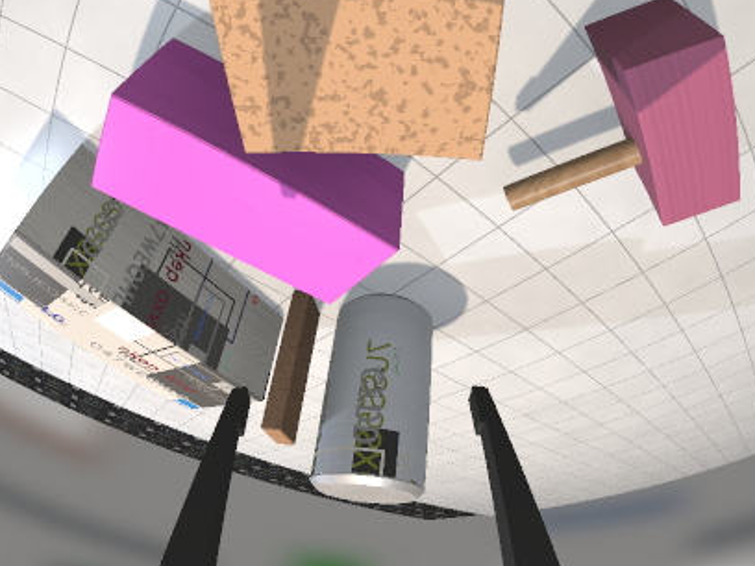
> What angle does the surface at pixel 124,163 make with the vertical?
About 90°.
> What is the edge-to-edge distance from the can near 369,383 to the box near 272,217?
About 0.056m.
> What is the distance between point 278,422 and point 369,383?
About 0.055m.
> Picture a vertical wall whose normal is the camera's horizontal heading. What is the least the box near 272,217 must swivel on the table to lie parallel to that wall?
About 37°.
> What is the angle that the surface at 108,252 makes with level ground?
About 90°.
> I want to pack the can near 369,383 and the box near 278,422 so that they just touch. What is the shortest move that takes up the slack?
About 0.013m.
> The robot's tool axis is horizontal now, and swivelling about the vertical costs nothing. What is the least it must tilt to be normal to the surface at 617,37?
About 0°.
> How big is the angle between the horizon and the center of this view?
About 38°.
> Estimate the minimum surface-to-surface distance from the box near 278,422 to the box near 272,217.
About 0.064m.
